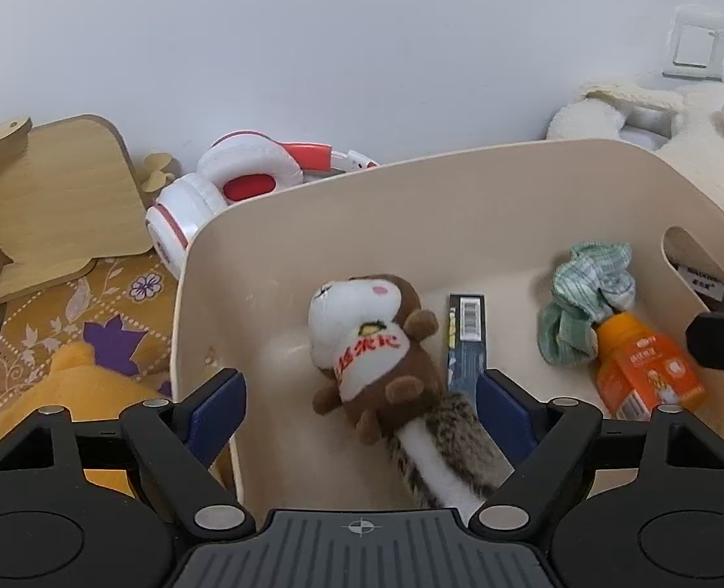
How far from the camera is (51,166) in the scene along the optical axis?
1.007 ft

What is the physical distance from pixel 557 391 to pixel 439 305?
0.098 metres

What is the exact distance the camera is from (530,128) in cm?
46.0

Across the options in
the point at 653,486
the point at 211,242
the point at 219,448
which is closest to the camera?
the point at 653,486

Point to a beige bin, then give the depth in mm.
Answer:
(429, 182), 269 mm

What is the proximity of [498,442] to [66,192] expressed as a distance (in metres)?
0.359

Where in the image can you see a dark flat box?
[465, 350]

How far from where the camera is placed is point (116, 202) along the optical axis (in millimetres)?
337

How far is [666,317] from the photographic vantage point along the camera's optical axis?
28.3 cm

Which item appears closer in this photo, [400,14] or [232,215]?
[232,215]

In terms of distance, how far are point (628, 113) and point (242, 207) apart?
35.4 cm

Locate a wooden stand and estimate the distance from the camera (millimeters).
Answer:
(22, 208), 335 millimeters

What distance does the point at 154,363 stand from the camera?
0.319 m

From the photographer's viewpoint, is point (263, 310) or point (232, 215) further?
point (263, 310)

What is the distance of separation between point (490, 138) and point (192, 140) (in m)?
0.289

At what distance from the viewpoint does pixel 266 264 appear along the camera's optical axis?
26.9cm

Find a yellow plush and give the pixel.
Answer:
(67, 402)

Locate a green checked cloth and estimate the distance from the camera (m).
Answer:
[584, 305], 0.277 m

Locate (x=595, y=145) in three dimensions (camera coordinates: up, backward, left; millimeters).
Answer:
(94, -274, -151)

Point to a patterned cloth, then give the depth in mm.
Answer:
(93, 318), 348 mm

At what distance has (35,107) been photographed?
319 mm

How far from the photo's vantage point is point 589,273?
282 mm

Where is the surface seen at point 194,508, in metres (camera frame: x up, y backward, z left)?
(-0.032, -0.063, 0.025)
